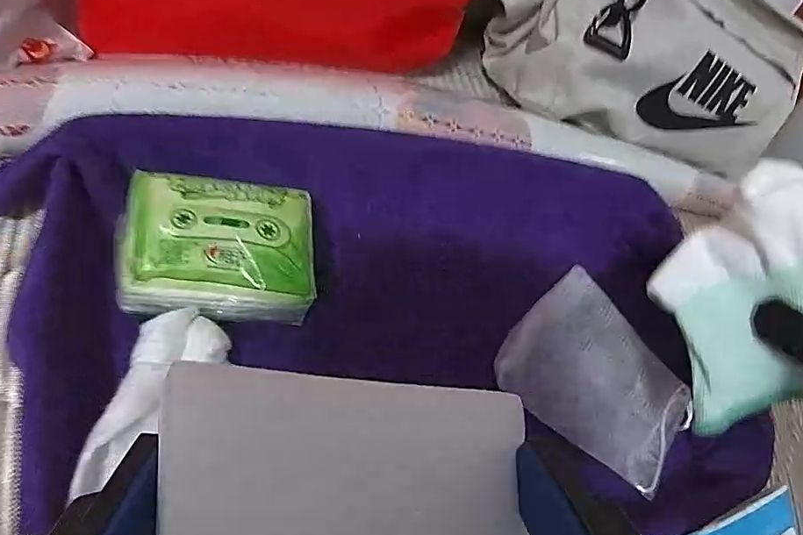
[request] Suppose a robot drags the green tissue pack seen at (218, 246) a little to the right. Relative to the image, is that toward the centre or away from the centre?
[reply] toward the centre
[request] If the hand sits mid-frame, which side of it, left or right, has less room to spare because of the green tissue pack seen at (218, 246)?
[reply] left
